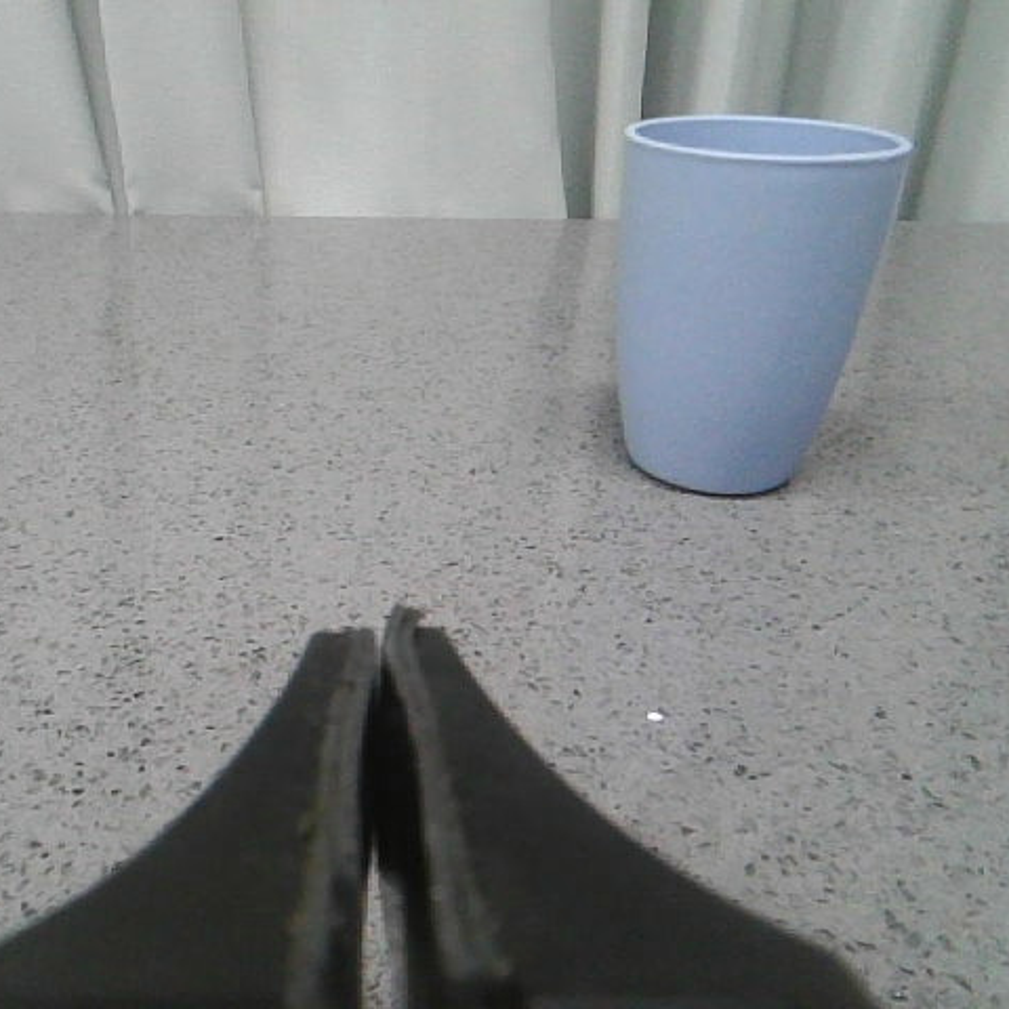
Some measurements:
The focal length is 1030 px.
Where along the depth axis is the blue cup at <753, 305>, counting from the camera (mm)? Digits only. 287
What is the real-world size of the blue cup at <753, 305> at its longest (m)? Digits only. 0.119
